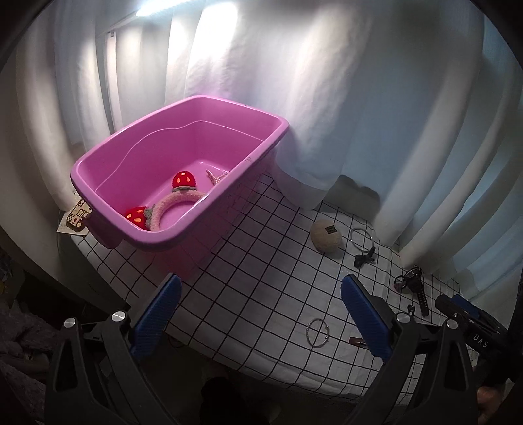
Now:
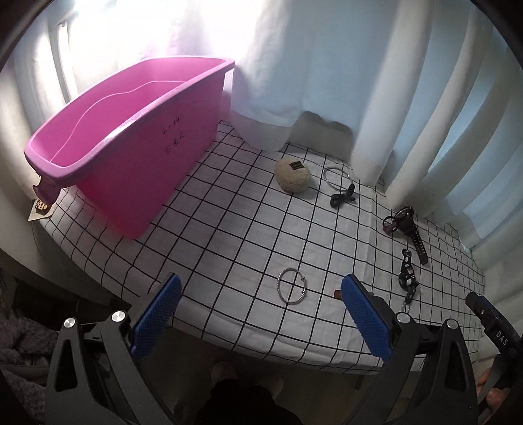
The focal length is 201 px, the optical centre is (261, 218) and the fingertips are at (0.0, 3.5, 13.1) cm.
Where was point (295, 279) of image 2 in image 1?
[320, 327]
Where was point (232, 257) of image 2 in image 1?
[272, 307]
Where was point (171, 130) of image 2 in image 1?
[233, 195]
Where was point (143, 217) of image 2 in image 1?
[191, 261]
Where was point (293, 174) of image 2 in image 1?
[327, 237]
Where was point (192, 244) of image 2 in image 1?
[238, 292]
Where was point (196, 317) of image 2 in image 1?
[238, 354]
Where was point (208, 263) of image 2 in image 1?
[251, 310]
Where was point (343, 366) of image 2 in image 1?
[349, 397]
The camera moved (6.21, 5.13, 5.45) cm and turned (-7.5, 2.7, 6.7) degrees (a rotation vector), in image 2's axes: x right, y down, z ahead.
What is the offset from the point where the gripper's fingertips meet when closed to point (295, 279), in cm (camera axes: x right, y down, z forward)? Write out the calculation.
In image 1: (320, 327)
Lens distortion: too large to triangulate
Estimated depth ≈ 29.0 cm
Right of the camera ≈ 5.1 cm
Down from the camera ≈ 9.1 cm
Offset = (right, down, depth) − fingertips = (5.1, 9.1, 29.0) − (0.0, 3.5, 13.1) = (5.1, 5.6, 15.9) cm
Between the fingers? no
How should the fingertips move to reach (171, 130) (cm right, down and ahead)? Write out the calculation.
In image 1: (233, 195)
Lens distortion: too large to triangulate
Estimated depth ≈ 23.5 cm
Right of the camera ≈ -12.3 cm
Down from the camera ≈ -12.0 cm
Offset = (right, down, depth) − fingertips = (-12.3, -12.0, 23.5) − (0.0, 3.5, 13.1) = (-12.3, -15.5, 10.4) cm
Between the fingers? no
